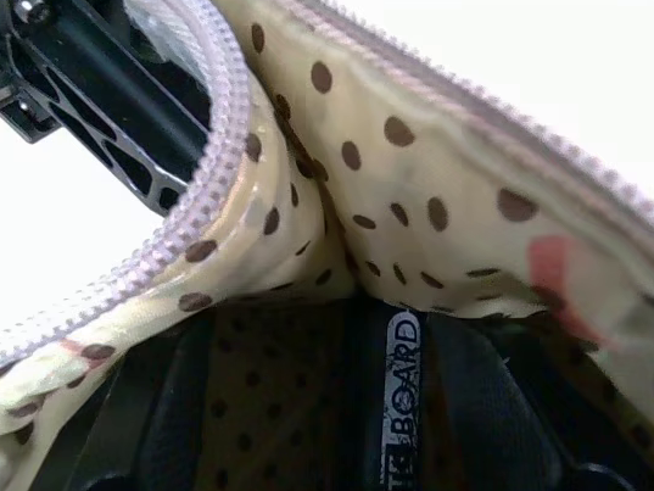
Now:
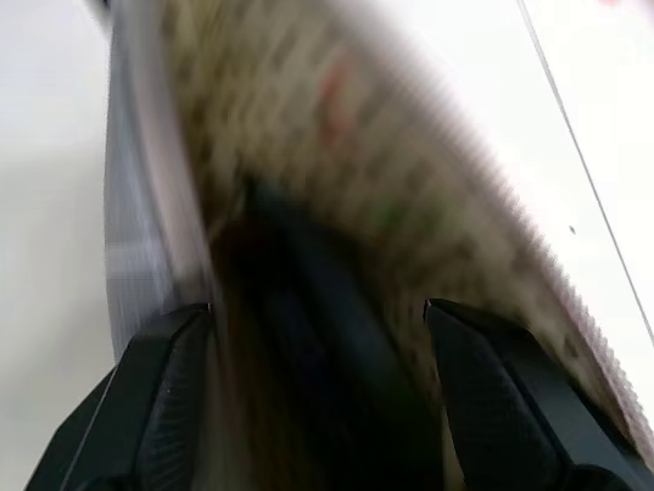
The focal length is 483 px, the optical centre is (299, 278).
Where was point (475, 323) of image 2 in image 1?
on the gripper
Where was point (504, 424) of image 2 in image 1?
on the gripper
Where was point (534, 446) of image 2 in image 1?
on the gripper
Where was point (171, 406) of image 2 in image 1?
on the gripper
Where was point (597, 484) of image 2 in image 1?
on the gripper
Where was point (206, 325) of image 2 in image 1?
on the gripper
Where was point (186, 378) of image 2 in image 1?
on the gripper
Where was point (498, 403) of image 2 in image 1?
on the gripper
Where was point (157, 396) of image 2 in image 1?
on the gripper
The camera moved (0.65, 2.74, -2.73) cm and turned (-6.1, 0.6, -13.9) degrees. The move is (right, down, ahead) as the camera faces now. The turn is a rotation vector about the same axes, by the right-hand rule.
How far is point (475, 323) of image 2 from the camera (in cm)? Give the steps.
In image 1: it moves with the camera, so can't triangulate
Depth by eye ≈ 8.0 cm
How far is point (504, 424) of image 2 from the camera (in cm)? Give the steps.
In image 1: it moves with the camera, so can't triangulate
Depth by eye ≈ 6.8 cm
